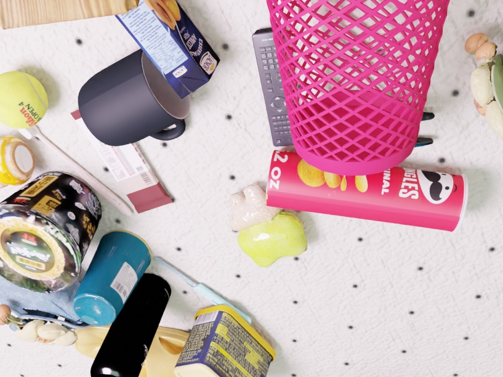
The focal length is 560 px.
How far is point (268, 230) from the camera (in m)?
0.70
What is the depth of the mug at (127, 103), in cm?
63.4
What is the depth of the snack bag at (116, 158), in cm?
71.1
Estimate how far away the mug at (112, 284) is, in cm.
76.7
